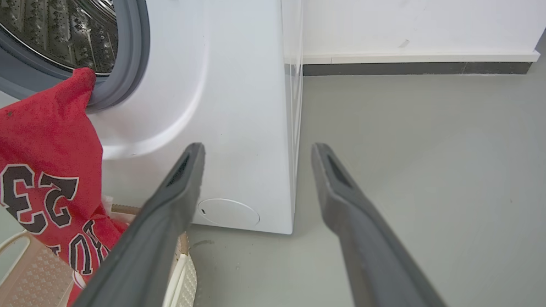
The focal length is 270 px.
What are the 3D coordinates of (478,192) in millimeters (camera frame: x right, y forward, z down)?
(423, 583, 80)

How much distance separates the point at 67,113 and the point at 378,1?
0.774 m

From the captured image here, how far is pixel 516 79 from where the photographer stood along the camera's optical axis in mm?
812

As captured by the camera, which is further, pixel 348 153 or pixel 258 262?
pixel 348 153

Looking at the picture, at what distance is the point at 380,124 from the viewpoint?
0.742m

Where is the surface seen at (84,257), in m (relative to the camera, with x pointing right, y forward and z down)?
(-0.243, 0.334, 0.135)

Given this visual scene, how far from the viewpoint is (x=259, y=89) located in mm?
277

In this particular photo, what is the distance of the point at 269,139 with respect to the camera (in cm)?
33.3

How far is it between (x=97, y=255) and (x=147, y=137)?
6.73 inches

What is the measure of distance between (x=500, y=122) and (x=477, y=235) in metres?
0.357

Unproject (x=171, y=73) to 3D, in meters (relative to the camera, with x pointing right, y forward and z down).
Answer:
(-0.117, 0.296, -0.091)

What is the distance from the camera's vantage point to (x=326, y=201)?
0.094m

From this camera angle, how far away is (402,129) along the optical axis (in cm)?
72.3

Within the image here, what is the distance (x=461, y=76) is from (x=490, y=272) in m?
0.612

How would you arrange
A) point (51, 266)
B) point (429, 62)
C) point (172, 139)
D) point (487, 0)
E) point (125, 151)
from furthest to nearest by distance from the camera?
point (429, 62) → point (487, 0) → point (51, 266) → point (125, 151) → point (172, 139)

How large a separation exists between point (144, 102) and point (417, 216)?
538mm

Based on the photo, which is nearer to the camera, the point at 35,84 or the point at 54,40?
the point at 35,84

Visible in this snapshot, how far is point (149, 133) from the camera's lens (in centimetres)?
37.3

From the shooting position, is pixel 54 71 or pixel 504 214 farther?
pixel 504 214

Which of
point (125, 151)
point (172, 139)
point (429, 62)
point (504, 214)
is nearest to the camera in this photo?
point (172, 139)

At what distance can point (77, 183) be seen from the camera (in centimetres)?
31.8

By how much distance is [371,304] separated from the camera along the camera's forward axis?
0.212 feet

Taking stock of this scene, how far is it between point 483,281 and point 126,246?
59.1 centimetres
